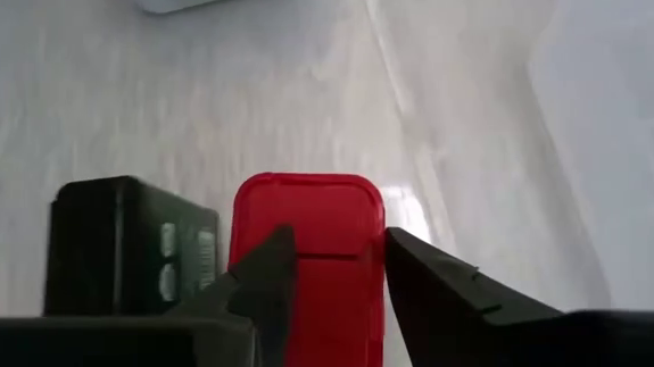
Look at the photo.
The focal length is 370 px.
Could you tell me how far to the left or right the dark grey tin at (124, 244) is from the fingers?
Left 0.068 m
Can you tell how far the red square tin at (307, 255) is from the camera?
Approx. 0.107 m
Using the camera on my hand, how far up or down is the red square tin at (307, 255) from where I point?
Down 0.003 m
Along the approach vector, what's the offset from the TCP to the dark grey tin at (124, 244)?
Approx. 0.005 m
